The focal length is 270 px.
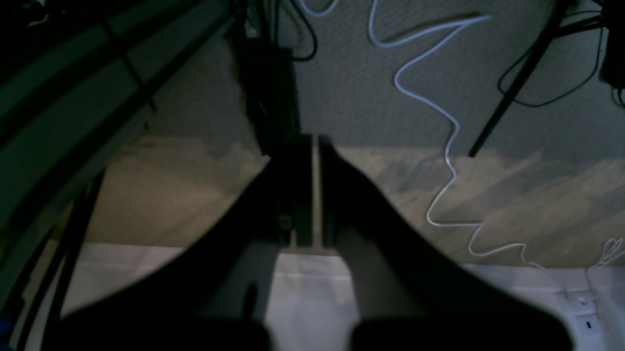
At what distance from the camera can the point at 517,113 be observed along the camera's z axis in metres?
0.323

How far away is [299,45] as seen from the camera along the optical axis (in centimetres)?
26.1

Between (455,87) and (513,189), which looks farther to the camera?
(513,189)

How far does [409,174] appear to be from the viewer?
0.386m

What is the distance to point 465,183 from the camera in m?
0.401

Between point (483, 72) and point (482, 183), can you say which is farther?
point (482, 183)

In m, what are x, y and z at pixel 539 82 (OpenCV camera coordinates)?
(0.251, -0.104, 0.294)

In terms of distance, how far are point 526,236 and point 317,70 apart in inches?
19.76

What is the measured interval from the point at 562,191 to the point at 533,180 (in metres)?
0.065

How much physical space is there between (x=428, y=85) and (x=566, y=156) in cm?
24.8

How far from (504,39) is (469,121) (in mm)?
96

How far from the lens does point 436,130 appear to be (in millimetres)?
337

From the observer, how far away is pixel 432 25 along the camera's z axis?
0.828 feet

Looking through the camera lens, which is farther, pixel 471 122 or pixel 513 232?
pixel 513 232

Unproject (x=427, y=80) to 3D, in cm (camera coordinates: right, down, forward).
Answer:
(12.5, -10.4, 29.2)

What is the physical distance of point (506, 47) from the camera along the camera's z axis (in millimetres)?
267

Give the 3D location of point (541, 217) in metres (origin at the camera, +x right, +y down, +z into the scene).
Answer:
(0.398, 0.073, 0.461)

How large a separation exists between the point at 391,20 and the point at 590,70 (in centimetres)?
23.3

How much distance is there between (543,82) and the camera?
0.968 ft

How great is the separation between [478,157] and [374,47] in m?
0.220

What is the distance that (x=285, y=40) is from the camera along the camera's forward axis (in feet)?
0.842
